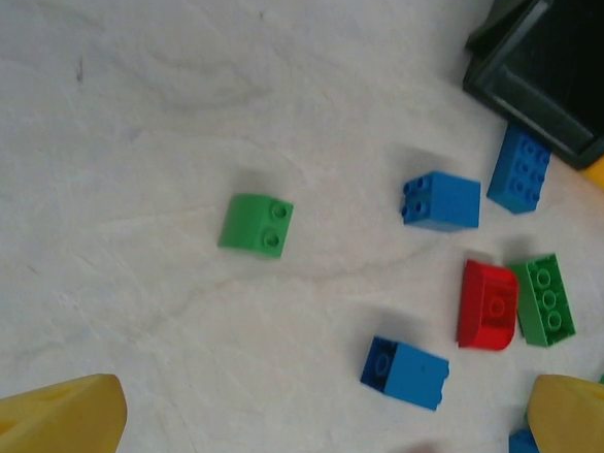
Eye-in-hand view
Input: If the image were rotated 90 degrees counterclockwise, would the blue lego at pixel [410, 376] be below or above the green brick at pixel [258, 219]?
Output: Above.
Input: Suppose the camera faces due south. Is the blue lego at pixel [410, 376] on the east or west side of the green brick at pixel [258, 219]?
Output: West.
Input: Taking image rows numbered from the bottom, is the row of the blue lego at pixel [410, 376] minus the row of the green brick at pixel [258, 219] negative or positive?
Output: Negative.
